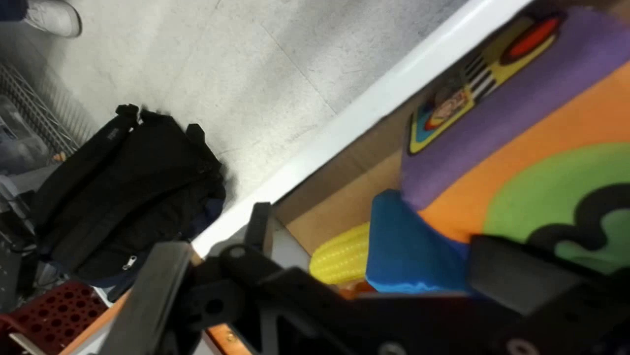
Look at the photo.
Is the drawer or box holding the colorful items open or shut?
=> Open
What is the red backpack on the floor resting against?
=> The backpack is black, not red.
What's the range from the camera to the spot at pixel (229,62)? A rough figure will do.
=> Looks like 84 centimeters.
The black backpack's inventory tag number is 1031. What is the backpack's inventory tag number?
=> The backpack's inventory tag number is 1031.
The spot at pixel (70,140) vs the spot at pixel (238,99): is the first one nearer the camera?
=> No.
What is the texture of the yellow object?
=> Bumpy, in rows like corn kernels
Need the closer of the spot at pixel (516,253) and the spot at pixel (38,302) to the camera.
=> The spot at pixel (516,253) sits closer.
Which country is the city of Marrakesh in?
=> Morocco
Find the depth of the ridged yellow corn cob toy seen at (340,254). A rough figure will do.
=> The depth is 23 centimeters.
